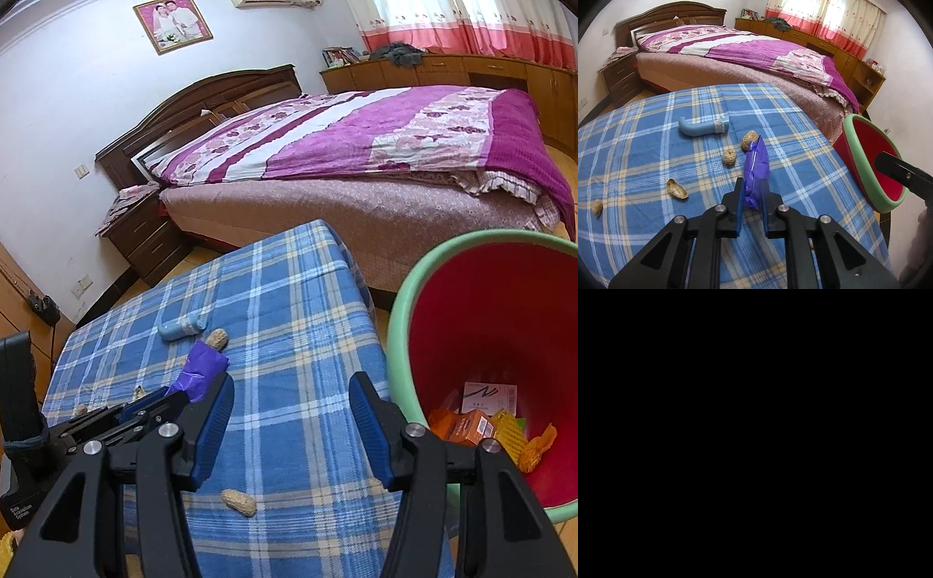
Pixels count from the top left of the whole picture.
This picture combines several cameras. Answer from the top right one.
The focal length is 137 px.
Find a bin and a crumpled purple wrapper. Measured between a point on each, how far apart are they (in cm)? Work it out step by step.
Bin: pixel (866, 142), depth: about 30.1 cm
Crumpled purple wrapper: pixel (755, 168), depth: about 12.9 cm
Gap in the image plane: about 33.1 cm
Depth gap = 30.1 - 12.9 = 17.2 cm
Total distance = sqrt(gap in the image plane^2 + depth gap^2) = sqrt(33.1^2 + 17.2^2) = 37.3 cm
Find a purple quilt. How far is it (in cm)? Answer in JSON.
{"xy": [755, 53], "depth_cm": 60.2}
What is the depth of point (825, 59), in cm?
101.0
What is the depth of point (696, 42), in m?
0.788
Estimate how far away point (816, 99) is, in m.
0.537
